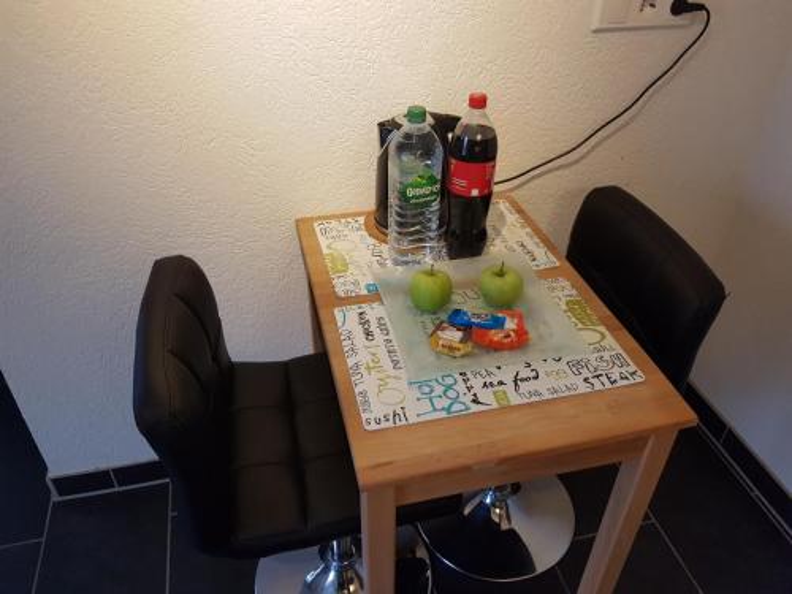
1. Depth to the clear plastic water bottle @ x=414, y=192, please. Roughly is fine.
1.7m
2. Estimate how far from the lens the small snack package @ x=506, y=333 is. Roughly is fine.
1.6m
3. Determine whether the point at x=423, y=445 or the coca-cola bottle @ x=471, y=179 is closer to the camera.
the point at x=423, y=445
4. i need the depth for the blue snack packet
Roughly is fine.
1.6m
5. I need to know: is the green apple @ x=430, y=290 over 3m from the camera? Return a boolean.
false
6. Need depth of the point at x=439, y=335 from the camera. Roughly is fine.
1.6m
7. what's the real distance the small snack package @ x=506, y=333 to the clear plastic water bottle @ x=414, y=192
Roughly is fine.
0.3m
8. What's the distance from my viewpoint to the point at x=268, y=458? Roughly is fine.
1.7m
